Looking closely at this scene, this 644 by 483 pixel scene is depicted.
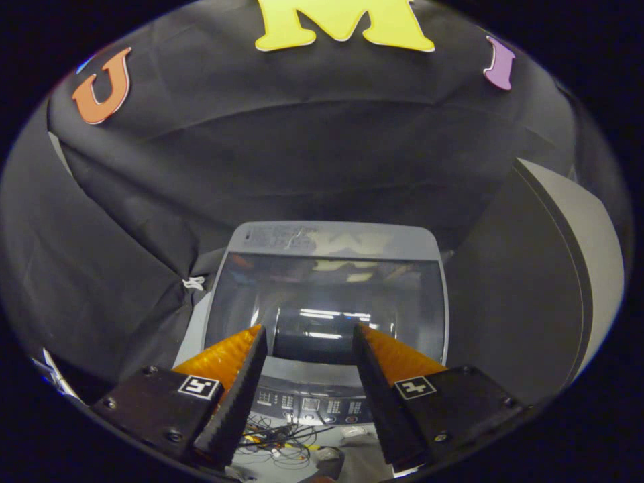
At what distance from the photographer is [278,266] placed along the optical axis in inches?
12.78

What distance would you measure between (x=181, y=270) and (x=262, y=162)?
804 mm

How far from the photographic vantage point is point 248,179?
580 millimetres

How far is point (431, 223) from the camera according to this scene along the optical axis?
2.562ft

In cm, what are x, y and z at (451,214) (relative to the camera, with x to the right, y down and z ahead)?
(50.5, -12.2, 72.5)

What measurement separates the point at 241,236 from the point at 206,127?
0.354 m

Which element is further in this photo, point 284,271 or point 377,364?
point 284,271

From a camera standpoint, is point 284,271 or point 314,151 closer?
point 284,271

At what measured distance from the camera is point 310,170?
22.18 inches

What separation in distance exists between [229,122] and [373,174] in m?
0.416

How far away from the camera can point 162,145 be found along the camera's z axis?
16.48 inches

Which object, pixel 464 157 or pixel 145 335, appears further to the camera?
pixel 145 335

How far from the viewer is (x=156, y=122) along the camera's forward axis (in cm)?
34.5

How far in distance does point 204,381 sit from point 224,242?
0.906 metres

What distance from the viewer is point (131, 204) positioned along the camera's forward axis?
0.575m

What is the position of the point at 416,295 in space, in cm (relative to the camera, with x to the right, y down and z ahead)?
(14.3, 9.2, 29.4)

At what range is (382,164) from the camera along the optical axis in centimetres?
53.8

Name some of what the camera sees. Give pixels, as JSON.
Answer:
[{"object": "control panel", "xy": [315, 404]}, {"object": "small white tie", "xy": [192, 284]}, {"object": "washing machine", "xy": [327, 294]}]
